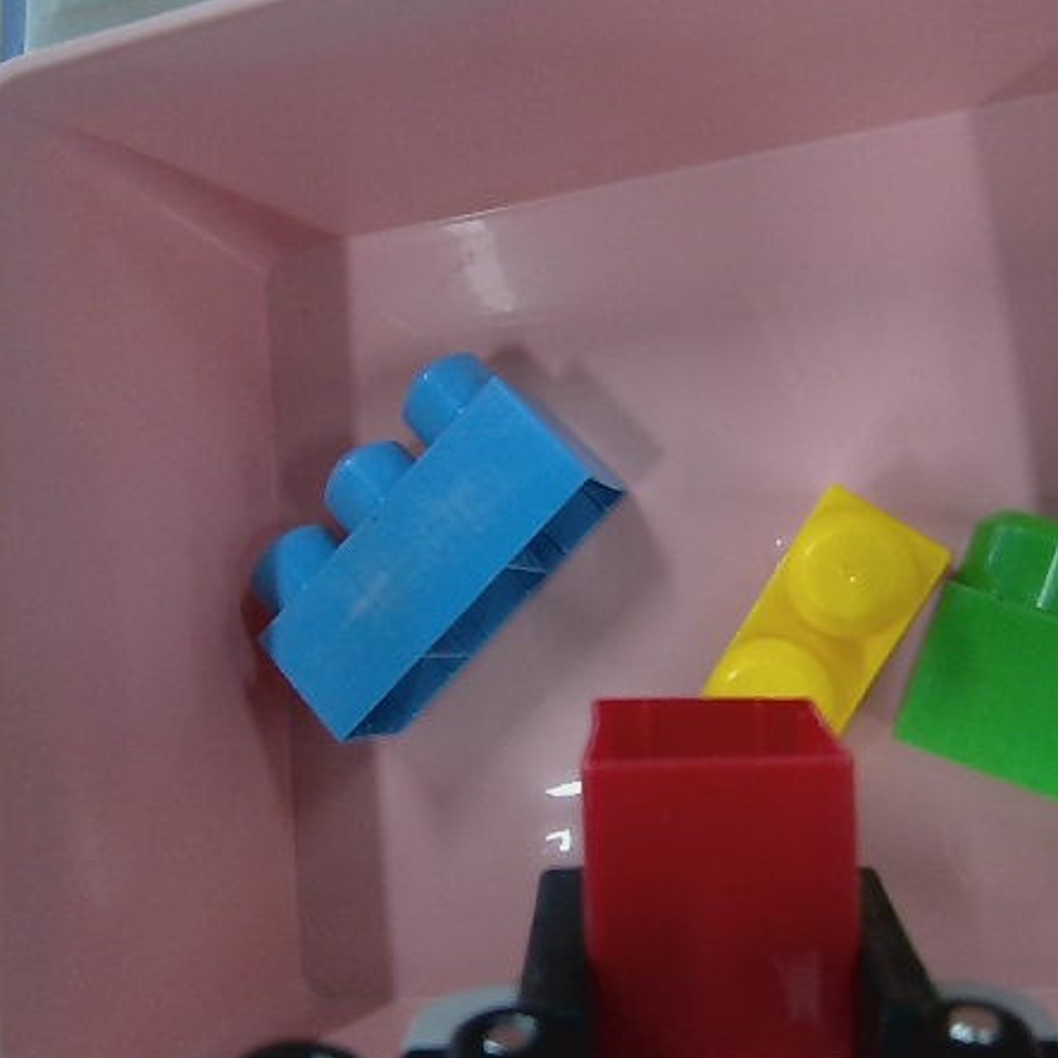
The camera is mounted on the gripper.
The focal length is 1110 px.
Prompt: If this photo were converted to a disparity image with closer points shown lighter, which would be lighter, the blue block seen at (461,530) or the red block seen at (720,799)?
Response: the red block

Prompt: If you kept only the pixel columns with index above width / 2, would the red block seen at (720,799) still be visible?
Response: yes

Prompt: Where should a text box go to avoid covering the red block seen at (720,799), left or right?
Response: left

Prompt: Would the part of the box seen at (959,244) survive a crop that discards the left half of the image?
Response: yes

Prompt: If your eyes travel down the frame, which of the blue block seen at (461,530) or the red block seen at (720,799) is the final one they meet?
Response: the red block

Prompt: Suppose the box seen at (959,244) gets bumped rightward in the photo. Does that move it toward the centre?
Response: no

